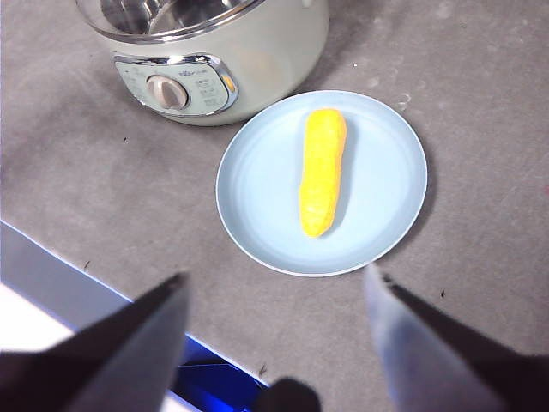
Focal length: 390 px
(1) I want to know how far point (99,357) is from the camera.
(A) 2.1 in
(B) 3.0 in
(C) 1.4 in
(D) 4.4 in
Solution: (B) 3.0 in
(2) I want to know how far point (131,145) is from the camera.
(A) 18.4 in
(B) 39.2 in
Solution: (A) 18.4 in
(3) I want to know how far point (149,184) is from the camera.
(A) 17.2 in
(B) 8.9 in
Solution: (A) 17.2 in
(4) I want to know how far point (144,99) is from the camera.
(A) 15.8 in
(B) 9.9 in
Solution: (A) 15.8 in
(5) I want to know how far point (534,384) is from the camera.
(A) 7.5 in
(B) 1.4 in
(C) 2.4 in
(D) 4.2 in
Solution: (C) 2.4 in
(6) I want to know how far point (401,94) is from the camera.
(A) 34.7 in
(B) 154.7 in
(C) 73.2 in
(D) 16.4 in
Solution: (D) 16.4 in
